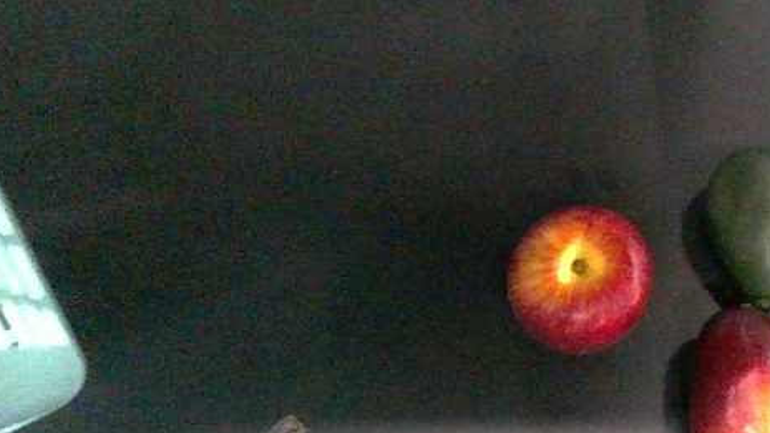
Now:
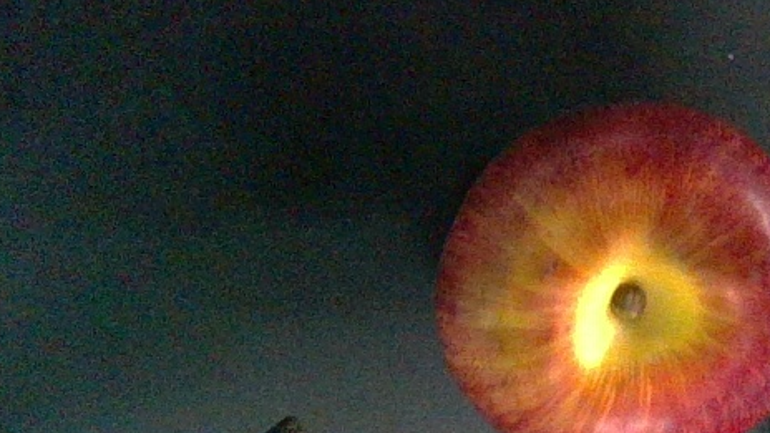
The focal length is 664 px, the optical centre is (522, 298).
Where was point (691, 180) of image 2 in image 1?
[596, 221]
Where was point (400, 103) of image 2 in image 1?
[492, 229]
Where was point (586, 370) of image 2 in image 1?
[562, 284]
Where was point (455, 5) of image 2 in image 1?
[515, 194]
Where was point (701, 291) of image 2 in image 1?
[601, 257]
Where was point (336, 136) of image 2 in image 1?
[464, 241]
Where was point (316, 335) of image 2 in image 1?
[450, 320]
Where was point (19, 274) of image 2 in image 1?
[327, 291]
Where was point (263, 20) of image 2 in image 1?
[437, 199]
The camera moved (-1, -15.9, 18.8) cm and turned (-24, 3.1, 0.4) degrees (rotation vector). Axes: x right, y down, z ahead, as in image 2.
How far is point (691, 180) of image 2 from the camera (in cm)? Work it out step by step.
Same point in image 1: (596, 221)
Lens distortion: small
Corrected for the turn = (596, 221) rotated by (24, -3.1, -0.4) degrees = (566, -94)
Disparity in y = -94 - 180 = -274 px
Pixels from centre = -94 - 298 = -392 px
Depth = (focal length · move down - pixels from centre · move ahead) / disparity = (664 · (-15.9) - (-392) · 18.8) / (-274) = (-10557.6 - (-7369.6)) / (-274) = -3188 / (-274) = 11.6 cm
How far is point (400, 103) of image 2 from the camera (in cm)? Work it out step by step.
Same point in image 1: (492, 229)
Lens distortion: small
Corrected for the turn = (492, 229) rotated by (24, -3.1, -0.4) degrees = (447, -85)
Disparity in y = -85 - 103 = -188 px
Pixels from centre = -85 - 298 = -383 px
Depth = (focal length · move down - pixels from centre · move ahead) / disparity = (664 · (-15.9) - (-383) · 18.8) / (-188) = (-10557.6 - (-7200.4)) / (-188) = -3357.2 / (-188) = 17.9 cm
